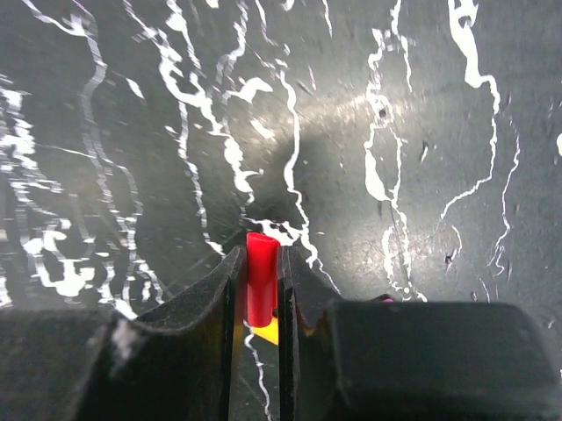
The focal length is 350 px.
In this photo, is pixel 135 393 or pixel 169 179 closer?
pixel 135 393

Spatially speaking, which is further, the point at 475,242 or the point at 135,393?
the point at 475,242

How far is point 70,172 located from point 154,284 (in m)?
0.077

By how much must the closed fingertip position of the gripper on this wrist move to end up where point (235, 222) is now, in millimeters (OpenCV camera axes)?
(-17, -12, 38)

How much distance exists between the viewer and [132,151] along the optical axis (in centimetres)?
18.4

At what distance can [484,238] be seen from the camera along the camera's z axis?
0.601ft

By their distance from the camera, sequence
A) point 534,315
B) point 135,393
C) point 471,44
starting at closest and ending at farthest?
point 135,393 → point 471,44 → point 534,315

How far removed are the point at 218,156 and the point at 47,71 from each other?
0.326 feet

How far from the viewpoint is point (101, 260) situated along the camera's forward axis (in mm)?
195

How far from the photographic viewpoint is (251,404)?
0.206 meters

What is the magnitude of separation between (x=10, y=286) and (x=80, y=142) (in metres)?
0.097

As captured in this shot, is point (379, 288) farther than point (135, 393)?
Yes

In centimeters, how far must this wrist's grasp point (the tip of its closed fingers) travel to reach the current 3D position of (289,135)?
6.6

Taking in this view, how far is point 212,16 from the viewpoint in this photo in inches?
6.72

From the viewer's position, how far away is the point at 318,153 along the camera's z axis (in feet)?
0.589

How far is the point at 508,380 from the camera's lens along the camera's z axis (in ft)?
0.098

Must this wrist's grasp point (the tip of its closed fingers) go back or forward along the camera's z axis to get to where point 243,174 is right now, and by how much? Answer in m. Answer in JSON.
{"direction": "forward", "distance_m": 0.034}

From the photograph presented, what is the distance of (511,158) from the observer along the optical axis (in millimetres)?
175

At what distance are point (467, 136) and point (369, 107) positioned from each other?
52 millimetres

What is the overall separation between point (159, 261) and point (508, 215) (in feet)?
0.626

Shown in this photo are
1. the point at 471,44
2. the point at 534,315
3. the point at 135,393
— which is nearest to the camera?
the point at 135,393

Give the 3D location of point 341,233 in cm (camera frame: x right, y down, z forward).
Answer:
(3.2, 1.1, 18.6)

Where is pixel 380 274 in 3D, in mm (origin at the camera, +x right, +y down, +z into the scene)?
(54, 33, 189)

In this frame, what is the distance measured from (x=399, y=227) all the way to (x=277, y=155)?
0.075 m

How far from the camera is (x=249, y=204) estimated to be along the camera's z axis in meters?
0.186

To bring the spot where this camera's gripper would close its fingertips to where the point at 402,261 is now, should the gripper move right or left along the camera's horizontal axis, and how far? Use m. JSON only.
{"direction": "right", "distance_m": 0.074}

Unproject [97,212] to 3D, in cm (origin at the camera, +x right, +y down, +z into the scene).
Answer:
(-10.2, -0.1, 19.0)
